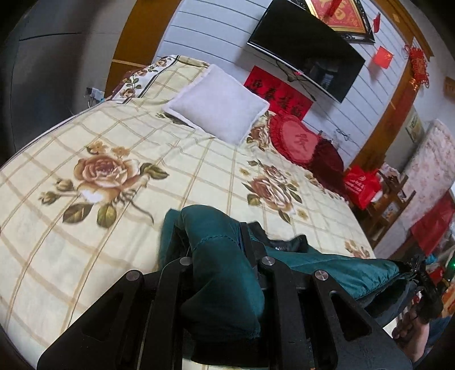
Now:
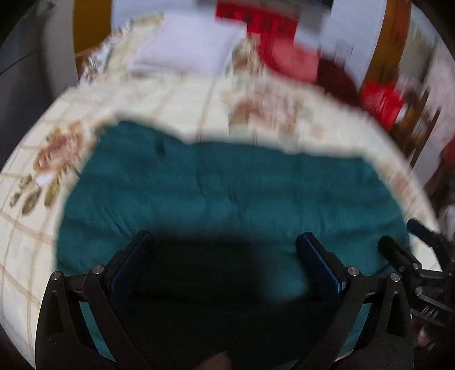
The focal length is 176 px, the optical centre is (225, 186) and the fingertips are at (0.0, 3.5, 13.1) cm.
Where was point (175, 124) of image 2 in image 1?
[209, 189]
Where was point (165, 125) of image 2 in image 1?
[202, 188]
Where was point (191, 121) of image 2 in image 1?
[222, 190]
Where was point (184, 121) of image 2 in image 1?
[217, 189]
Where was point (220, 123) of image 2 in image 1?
[242, 196]
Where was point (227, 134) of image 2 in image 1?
[246, 207]
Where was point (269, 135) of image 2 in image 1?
[273, 212]
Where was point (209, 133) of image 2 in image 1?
[235, 204]
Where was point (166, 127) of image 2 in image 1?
[203, 190]
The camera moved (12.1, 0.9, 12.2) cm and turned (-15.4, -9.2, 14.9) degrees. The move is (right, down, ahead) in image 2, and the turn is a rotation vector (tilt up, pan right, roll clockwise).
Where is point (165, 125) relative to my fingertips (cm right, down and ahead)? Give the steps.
In image 1: (202, 188)
Lens distortion: too large to triangulate
Depth ≈ 31.5 cm
Right of the camera ≈ -11.6 cm
Down from the camera ≈ -11.9 cm
Offset = (right, down, depth) - fingertips = (-11.6, -11.9, 31.5) - (0.0, 3.5, 13.1) = (-11.6, -15.4, 18.4) cm
Between the fingers? no
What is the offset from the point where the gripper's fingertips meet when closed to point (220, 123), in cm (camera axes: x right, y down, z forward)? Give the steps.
In image 1: (242, 196)
Lens distortion: small
Corrected for the turn = (242, 196) rotated by (15.4, 9.2, -14.9) degrees = (268, 139)
Parallax in x = 268 - 220 = 48 px
Pixels from centre = 268 - 225 = 43 px
Depth = (focal length × move right - pixels from centre × move ahead) / parallax = (176 × 12.1 - 43 × 12.2) / 48 = (2129.6 - 524.6) / 48 = 1605 / 48 = 33.4 cm
Right of the camera ≈ -0.9 cm
Down from the camera ≈ -12.4 cm
Offset = (right, down, depth) - fingertips = (-0.9, -12.4, 33.4) - (0.0, 3.5, 13.1) = (-0.9, -15.9, 20.3) cm
Between the fingers? no
